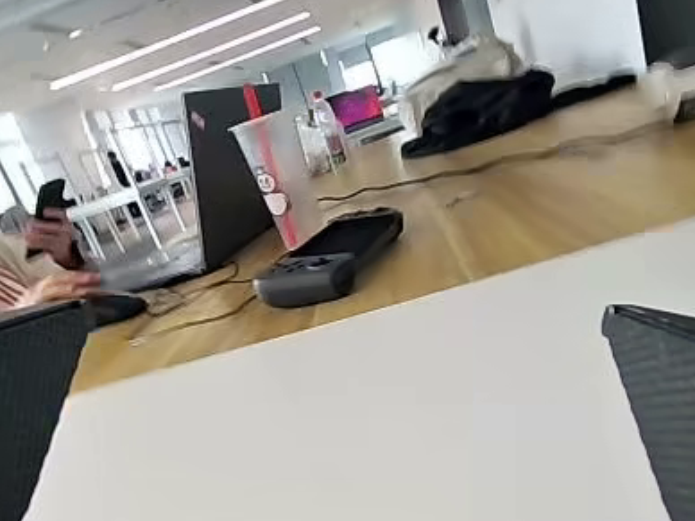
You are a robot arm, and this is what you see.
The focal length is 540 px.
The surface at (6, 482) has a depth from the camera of 7 cm.
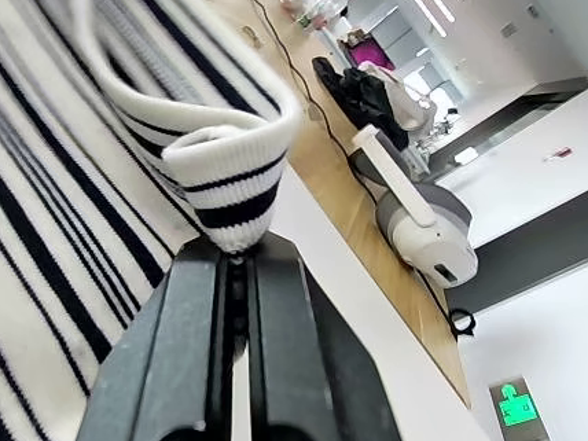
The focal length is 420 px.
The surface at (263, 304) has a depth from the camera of 7 cm.
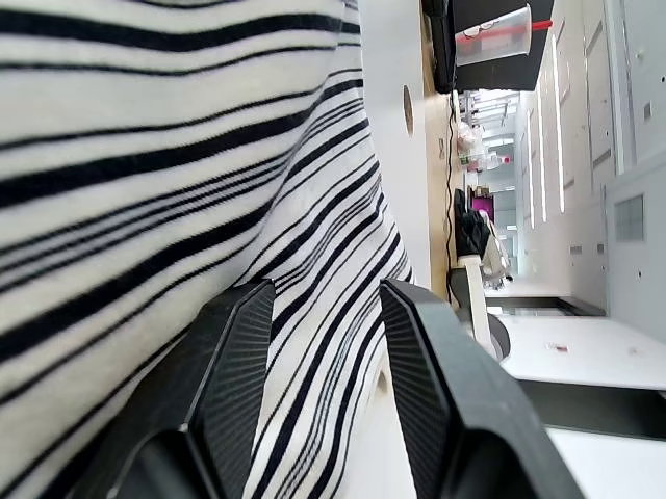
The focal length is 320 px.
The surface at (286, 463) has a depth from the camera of 12 cm.
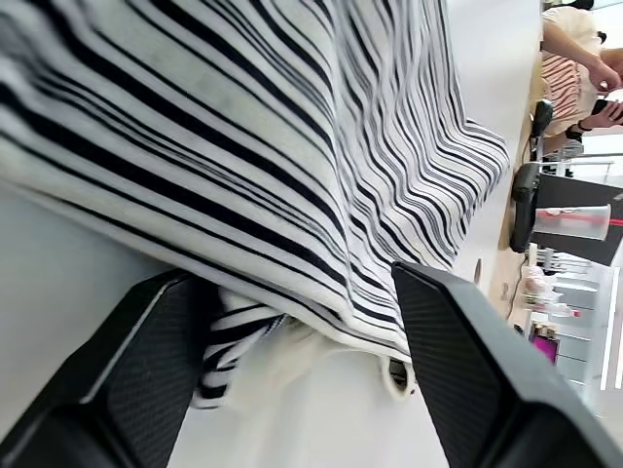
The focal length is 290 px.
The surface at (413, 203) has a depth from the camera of 19 cm.
